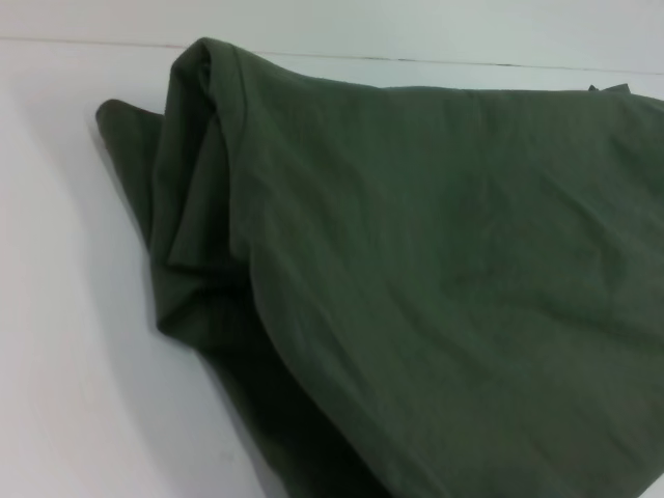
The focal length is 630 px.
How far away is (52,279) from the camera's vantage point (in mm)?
235

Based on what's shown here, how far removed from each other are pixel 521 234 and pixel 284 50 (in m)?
0.185

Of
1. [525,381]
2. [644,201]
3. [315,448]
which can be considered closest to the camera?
[315,448]

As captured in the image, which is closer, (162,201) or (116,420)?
(116,420)

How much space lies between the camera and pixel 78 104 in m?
0.299

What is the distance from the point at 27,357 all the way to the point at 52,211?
0.219 ft

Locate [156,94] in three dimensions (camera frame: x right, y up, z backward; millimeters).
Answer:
(-86, 81, -324)

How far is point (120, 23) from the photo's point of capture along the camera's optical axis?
0.351m

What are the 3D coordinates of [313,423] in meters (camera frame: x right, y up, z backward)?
(-0.004, -0.064, -0.237)

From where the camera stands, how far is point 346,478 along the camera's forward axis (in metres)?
0.229

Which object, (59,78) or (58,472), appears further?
(59,78)

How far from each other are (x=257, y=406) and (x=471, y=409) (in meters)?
0.095

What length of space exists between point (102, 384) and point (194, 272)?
0.192ft

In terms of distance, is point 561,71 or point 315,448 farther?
point 561,71

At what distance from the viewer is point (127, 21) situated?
13.98 inches

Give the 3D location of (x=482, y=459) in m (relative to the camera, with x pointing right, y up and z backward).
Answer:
(0.063, -0.083, -0.256)

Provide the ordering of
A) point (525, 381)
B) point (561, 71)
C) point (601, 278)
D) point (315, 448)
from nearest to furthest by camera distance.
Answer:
point (315, 448) → point (525, 381) → point (601, 278) → point (561, 71)

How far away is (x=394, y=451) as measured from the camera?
9.46 inches

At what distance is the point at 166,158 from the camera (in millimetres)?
279

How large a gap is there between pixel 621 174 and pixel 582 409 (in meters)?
0.215

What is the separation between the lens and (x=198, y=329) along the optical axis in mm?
243

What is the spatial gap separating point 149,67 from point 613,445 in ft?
0.965

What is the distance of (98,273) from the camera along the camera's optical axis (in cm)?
24.4
